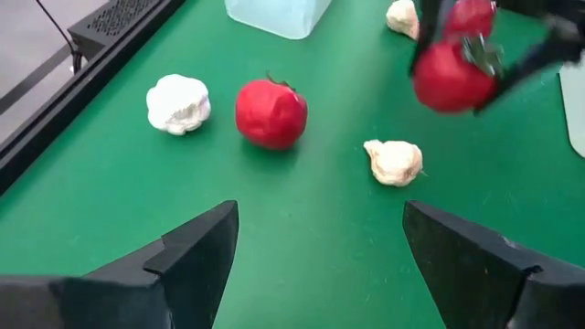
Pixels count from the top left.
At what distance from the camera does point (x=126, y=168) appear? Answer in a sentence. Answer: Point (x=126, y=168) sits 0.284 metres from the camera.
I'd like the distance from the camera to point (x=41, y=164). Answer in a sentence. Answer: Relative to the camera, point (x=41, y=164) sits at a depth of 0.279 metres.
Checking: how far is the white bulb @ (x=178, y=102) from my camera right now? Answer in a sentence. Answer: The camera's distance to the white bulb @ (x=178, y=102) comes out to 0.275 metres.
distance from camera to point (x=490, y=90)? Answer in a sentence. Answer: Along the camera's viewing axis, point (x=490, y=90) is 0.242 metres out.
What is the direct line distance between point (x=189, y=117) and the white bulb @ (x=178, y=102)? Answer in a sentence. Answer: As the crow flies, point (x=189, y=117) to the white bulb @ (x=178, y=102) is 0.018 metres.
